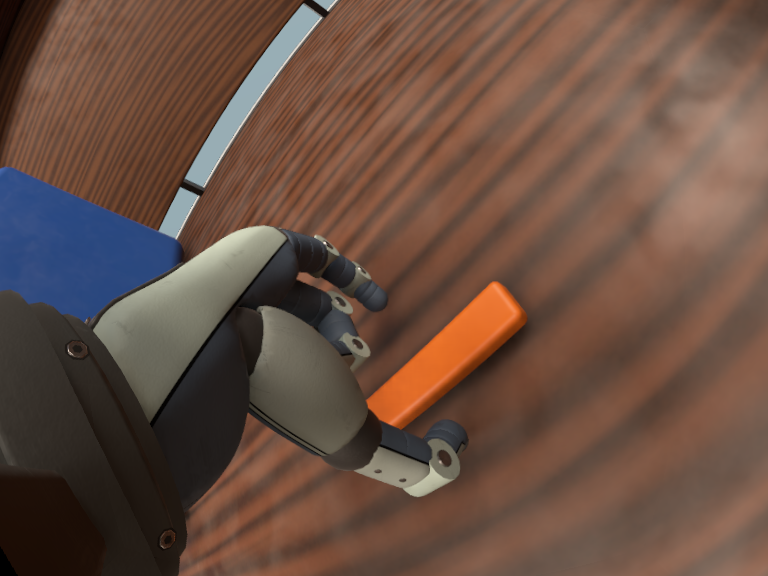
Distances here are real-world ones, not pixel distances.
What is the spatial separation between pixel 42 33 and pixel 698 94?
1.256 m

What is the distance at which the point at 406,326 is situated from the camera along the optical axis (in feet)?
0.581

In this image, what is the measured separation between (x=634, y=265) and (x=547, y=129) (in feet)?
0.256

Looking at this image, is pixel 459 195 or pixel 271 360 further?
pixel 459 195

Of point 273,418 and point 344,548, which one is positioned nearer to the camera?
point 273,418

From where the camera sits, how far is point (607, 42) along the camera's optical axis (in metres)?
0.138

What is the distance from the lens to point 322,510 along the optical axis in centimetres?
17.4

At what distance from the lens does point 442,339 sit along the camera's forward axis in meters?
0.147

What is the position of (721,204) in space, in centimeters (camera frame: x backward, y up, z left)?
(-9.0, 2.8, -11.1)

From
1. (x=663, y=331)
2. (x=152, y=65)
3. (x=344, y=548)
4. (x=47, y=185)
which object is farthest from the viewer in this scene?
(x=152, y=65)

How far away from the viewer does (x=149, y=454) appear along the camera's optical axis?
0.148 feet

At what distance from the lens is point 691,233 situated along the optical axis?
0.097 m

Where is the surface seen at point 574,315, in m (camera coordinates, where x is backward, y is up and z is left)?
(-0.121, -0.009, -0.066)

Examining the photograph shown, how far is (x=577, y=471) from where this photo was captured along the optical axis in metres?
0.101

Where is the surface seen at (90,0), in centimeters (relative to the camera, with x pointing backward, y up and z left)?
(-56.9, 72.7, 74.2)

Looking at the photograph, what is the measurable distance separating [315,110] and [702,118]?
35.3 cm

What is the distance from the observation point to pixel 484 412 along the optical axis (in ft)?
0.439

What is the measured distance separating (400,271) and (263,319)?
0.118 meters

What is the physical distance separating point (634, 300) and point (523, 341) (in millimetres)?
43

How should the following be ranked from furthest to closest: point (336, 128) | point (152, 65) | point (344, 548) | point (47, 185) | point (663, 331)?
point (152, 65)
point (47, 185)
point (336, 128)
point (344, 548)
point (663, 331)

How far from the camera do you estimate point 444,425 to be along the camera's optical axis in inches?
4.75

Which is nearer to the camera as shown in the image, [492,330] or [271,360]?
[271,360]

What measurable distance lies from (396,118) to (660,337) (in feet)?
0.702
